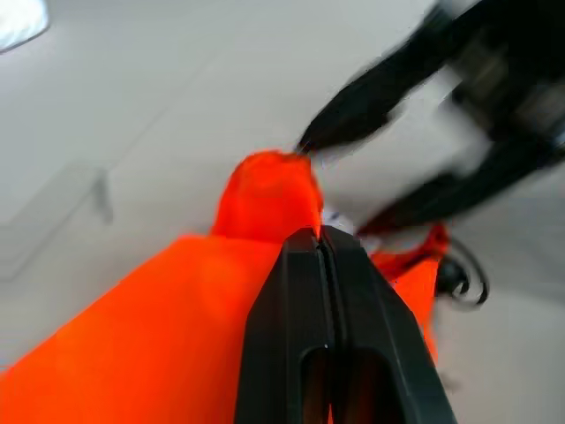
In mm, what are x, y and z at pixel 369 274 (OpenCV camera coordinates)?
(17, 12, 70)

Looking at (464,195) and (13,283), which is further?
(13,283)

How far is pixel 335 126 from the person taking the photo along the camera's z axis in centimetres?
14.8

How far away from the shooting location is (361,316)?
0.199ft

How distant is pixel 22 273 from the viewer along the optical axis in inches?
6.69

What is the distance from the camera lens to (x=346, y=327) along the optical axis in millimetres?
59

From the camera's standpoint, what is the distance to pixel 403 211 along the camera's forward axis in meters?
0.13

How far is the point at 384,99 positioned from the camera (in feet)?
0.48

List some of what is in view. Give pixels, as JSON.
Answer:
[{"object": "bright orange fabric pouch", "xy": [132, 336]}]

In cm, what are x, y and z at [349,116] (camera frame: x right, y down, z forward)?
(2.8, -4.2, 14.8)

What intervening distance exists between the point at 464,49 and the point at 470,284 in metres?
0.10

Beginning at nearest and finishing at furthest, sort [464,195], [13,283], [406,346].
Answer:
1. [406,346]
2. [464,195]
3. [13,283]

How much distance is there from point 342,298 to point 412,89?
0.12m

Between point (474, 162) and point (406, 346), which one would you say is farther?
point (474, 162)

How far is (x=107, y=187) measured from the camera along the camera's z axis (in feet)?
0.69

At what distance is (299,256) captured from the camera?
0.248ft

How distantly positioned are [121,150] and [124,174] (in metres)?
0.03

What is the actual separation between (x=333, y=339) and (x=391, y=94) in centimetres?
12.2
